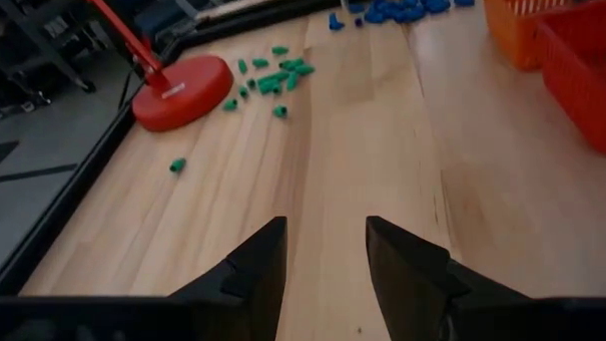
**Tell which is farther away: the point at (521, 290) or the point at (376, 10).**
the point at (376, 10)

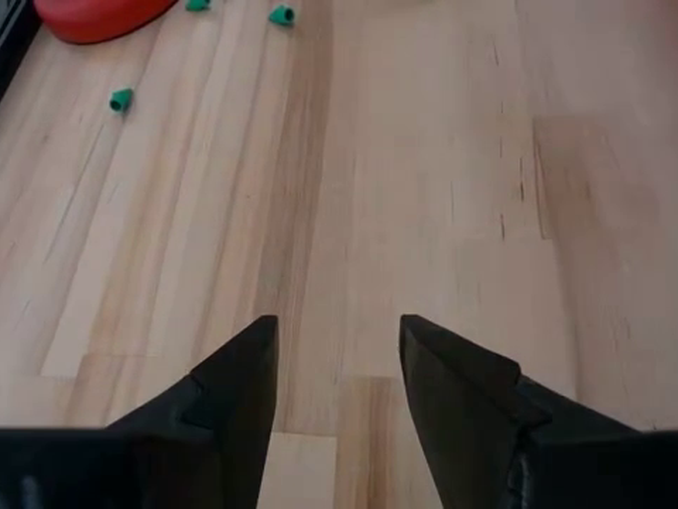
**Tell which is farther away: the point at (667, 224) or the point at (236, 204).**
the point at (236, 204)

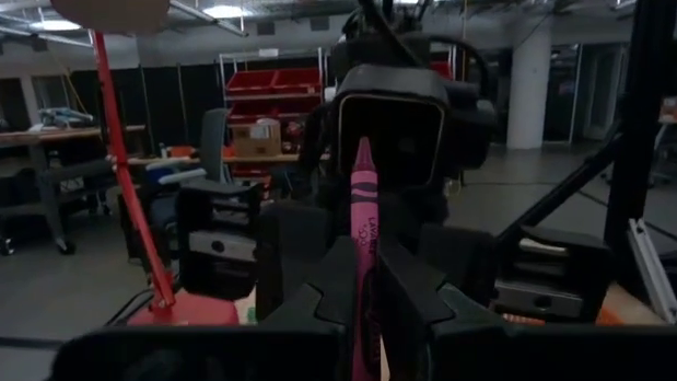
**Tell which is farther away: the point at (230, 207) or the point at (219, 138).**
the point at (219, 138)

